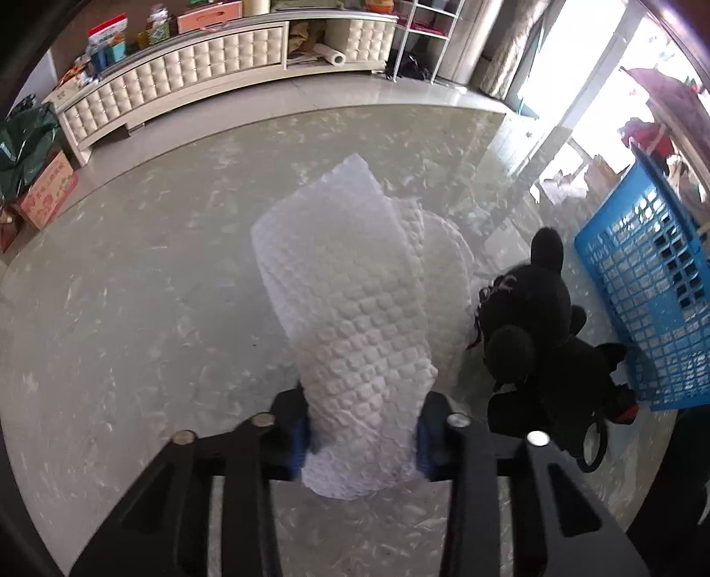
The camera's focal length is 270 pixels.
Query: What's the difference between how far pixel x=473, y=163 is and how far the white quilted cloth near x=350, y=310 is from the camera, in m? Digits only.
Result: 0.138
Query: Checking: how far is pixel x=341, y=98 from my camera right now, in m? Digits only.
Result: 0.993
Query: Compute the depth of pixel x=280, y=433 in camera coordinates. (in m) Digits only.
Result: 0.074
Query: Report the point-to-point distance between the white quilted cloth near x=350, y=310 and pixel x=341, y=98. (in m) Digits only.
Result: 1.276
